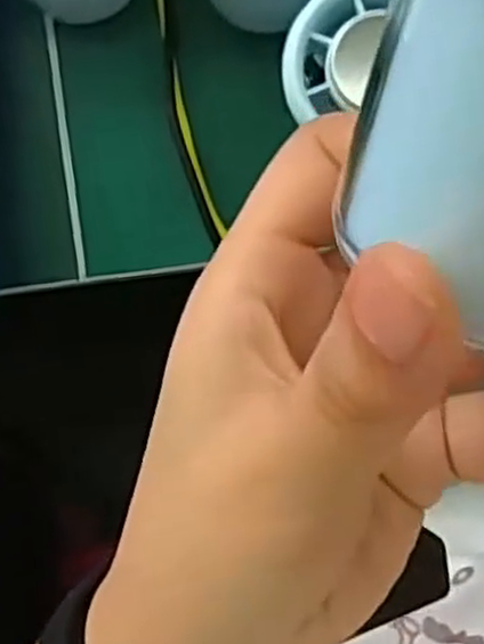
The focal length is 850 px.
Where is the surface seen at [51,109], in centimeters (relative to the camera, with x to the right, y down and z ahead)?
(-7.1, -7.9, 32.1)

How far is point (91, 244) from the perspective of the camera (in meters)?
0.322

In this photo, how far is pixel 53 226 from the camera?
0.322 meters

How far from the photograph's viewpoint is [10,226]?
32.8 centimetres

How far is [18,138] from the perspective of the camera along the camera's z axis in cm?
32.3

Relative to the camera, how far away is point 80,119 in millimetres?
323

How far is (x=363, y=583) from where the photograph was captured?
18.9 centimetres

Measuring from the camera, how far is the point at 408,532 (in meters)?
0.191

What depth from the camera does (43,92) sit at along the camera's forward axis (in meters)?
0.321

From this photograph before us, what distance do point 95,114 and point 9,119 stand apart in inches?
1.25

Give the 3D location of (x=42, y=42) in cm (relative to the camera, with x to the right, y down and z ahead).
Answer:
(-7.3, -10.3, 31.9)

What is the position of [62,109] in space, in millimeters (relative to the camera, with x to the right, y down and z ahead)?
(-67, -79, 321)

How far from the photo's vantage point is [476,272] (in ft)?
0.402
